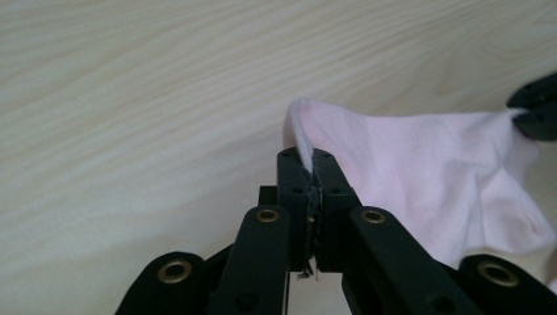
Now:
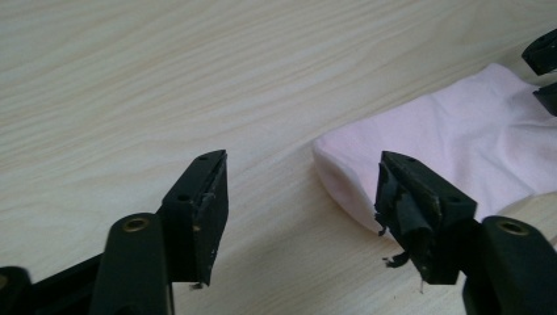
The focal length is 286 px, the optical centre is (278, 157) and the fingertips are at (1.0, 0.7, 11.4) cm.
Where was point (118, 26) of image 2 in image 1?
[68, 68]
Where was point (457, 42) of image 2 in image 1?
[434, 91]
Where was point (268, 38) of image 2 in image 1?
[242, 85]
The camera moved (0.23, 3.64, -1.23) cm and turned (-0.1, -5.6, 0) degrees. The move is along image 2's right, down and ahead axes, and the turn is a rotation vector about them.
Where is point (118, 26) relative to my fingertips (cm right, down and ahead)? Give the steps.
Match in image 1: (68, 68)
Lens distortion: small
Without the rotation = (68, 68) rotated by (0.1, 5.6, 0) degrees = (108, 73)
Parallax in y = 73 - 26 = 47 px
Pixels from centre = 73 - 157 = -84 px
Depth = (focal length × move down - pixels from centre × move ahead) / parallax = (286 × 3.64 - (-84) × (-1.23)) / 47 = (1041.04 - 103.32) / 47 = 937.72 / 47 = 20.0 cm
Right of the camera = (x - centre x) × depth / focal length = (118 - 278) × 20.0 / 286 = -11.2 cm
Down from the camera = (y - centre y) × depth / focal length = (26 - 157) × 20.0 / 286 = -9.2 cm
From the fingertips = (right, down, depth) - fingertips = (-11.2, -9.2, 20.0) - (1.0, 0.7, 11.4) = (-12.2, -9.9, 8.6) cm
If I closed now, would that point be between the fingertips? no
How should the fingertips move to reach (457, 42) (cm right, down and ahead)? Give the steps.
Match in image 1: (434, 91)
Lens distortion: small
Without the rotation = (434, 91) rotated by (0.1, 5.6, 0) degrees = (473, 86)
Parallax in y = 86 - 42 = 44 px
Pixels from centre = 86 - 157 = -71 px
Depth = (focal length × move down - pixels from centre × move ahead) / parallax = (286 × 3.64 - (-71) × (-1.23)) / 44 = (1041.04 - 87.33) / 44 = 953.71 / 44 = 21.7 cm
Right of the camera = (x - centre x) × depth / focal length = (457 - 278) × 21.7 / 286 = 13.6 cm
Down from the camera = (y - centre y) × depth / focal length = (42 - 157) × 21.7 / 286 = -8.7 cm
From the fingertips = (right, down, depth) - fingertips = (13.6, -8.7, 21.7) - (1.0, 0.7, 11.4) = (12.6, -9.4, 10.3) cm
If I closed now, would that point be between the fingertips? no
